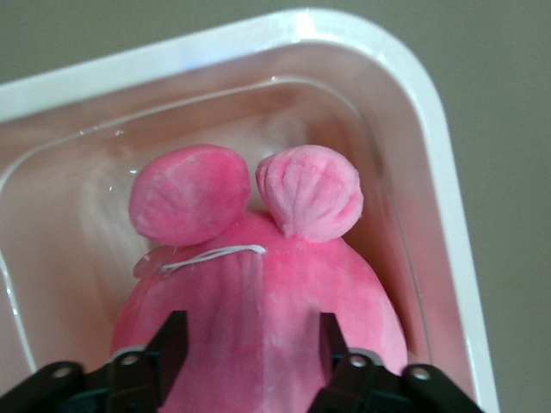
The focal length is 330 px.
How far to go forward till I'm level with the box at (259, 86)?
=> 44 millimeters
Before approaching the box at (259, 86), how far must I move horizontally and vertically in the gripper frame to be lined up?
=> right 1 millimeter; up 126 millimeters
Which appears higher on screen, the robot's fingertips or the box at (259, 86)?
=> the box at (259, 86)
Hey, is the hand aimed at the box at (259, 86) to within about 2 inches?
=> no
